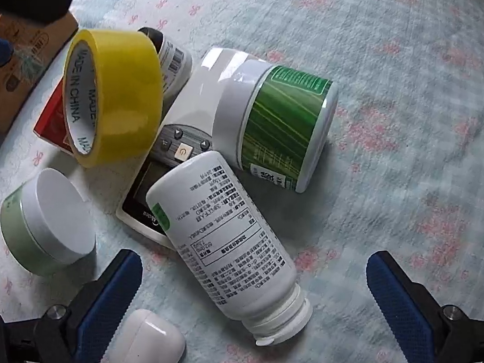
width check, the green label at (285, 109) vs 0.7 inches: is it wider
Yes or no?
yes
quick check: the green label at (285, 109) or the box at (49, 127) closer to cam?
the green label
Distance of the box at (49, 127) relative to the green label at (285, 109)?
7.5 inches
